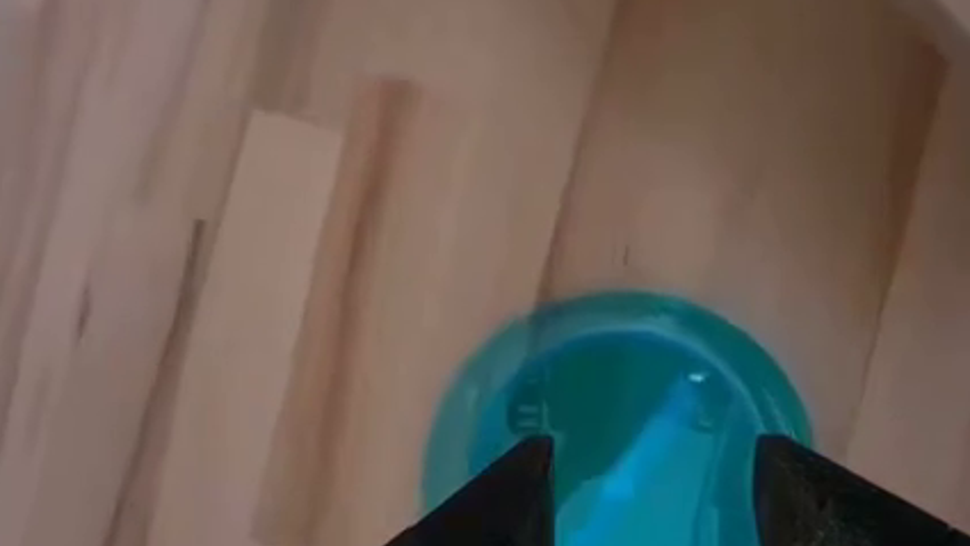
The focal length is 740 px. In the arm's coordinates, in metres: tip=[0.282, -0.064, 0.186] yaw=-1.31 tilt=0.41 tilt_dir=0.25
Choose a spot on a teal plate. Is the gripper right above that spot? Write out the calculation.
Teal plate: pixel (624, 373)
Going straight down, the gripper lands at: (622, 420)
Offset right in the picture ≈ 0.001 m
Offset up in the picture ≈ 0.019 m
Picture right, in the arm's axes = (cos(yaw), sin(yaw)) = (cos(-1.31), sin(-1.31)) = (0.258, -0.966)
Picture up, in the arm's axes = (-sin(yaw), cos(yaw)) = (0.966, 0.258)
Move = offset right × picture right + offset up × picture up = 0.001 × (0.258, -0.966) + 0.019 × (0.966, 0.258) = (0.019, 0.004) m
Target = tip + move = (0.282, -0.064) + (0.019, 0.004) = (0.301, -0.060) m
Length of the move = √(0.019² + 0.004²) = 0.019 m
Lined up (within 0.02 m)? 0.019 < 0.02, so yes
